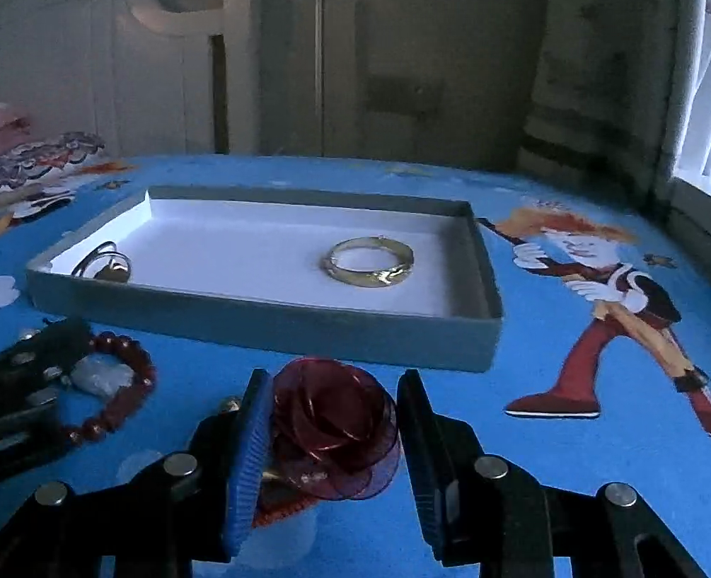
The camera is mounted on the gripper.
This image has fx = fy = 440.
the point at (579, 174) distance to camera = 662 mm
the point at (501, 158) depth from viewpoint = 994 mm
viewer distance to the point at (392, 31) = 895 mm
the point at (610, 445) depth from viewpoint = 172 mm
